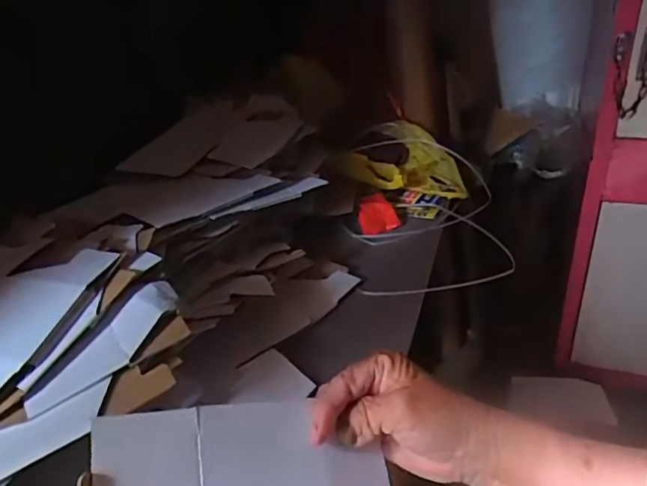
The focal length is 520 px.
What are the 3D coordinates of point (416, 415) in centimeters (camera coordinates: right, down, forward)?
(5.6, 10.4, 31.1)

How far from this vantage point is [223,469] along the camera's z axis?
0.284 meters

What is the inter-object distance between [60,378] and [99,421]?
7.20 inches

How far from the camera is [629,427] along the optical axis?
1.118 m

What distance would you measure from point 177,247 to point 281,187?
17.8cm

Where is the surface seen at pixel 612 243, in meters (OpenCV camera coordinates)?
(0.566, 0.001, 1.014)

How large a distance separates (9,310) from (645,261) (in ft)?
3.480

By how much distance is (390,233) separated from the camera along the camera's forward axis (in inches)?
32.14

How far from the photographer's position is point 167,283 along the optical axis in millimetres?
495

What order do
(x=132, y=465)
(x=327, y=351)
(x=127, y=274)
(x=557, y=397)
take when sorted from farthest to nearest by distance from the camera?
(x=557, y=397)
(x=327, y=351)
(x=127, y=274)
(x=132, y=465)

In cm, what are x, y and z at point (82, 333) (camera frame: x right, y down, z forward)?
(-20.4, 7.6, 43.8)

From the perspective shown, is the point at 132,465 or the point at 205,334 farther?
the point at 205,334

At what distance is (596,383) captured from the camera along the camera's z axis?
45.90 inches

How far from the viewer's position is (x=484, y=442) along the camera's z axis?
31.9 cm

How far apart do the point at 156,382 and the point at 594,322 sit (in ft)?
3.218

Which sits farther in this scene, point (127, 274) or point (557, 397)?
point (557, 397)

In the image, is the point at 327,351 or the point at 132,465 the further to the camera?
the point at 327,351

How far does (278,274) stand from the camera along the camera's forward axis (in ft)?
2.081

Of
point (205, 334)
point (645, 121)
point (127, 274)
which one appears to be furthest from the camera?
point (645, 121)

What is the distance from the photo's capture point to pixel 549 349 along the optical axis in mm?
1379

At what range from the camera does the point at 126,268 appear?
493 mm

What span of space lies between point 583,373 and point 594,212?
412 millimetres

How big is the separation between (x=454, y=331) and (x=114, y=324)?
1.085 meters
